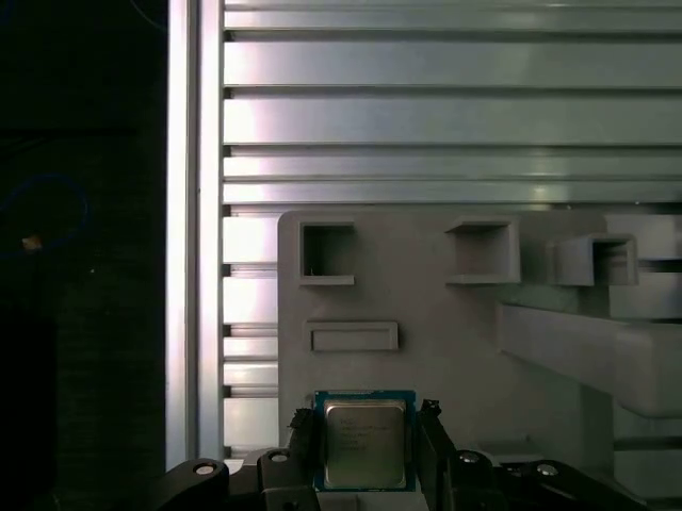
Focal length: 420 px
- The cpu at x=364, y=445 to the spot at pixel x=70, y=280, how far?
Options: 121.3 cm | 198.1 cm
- 121.3 cm
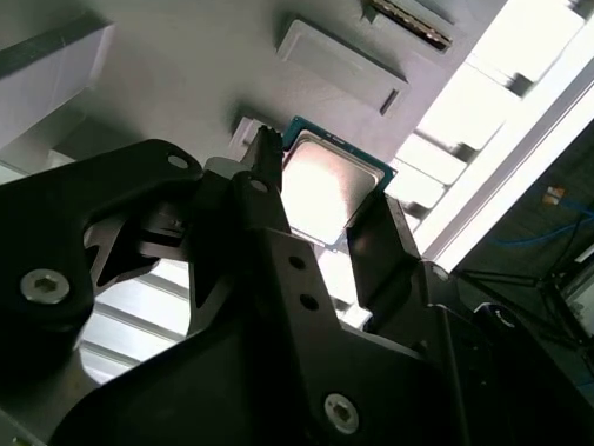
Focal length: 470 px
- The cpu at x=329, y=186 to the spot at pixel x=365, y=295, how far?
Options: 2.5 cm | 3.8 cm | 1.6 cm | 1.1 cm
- 3.8 cm
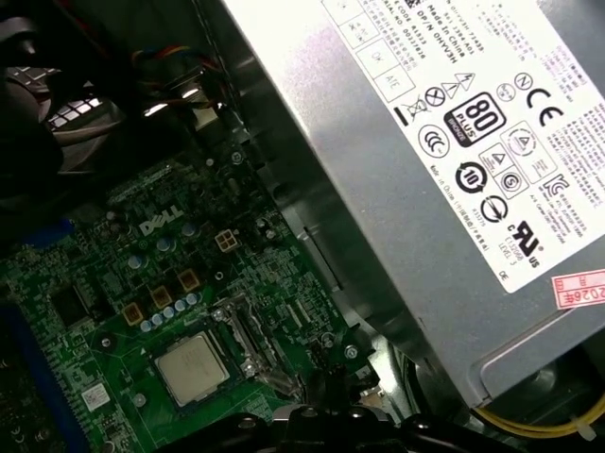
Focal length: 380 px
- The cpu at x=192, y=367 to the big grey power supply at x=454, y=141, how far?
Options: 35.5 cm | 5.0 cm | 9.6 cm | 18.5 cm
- 18.5 cm
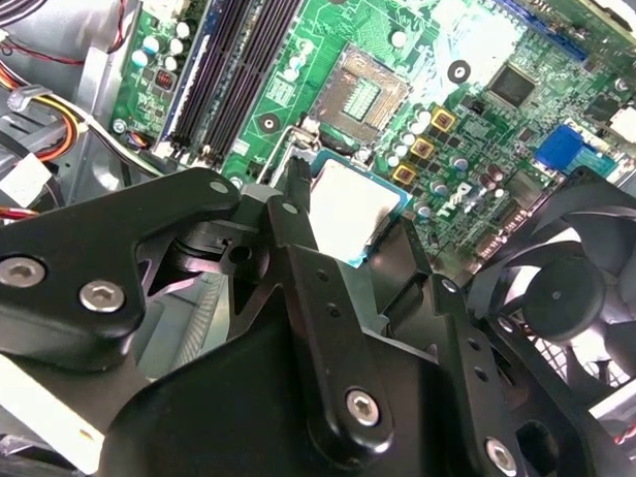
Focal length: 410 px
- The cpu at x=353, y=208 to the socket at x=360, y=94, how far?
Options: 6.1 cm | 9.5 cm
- 9.5 cm
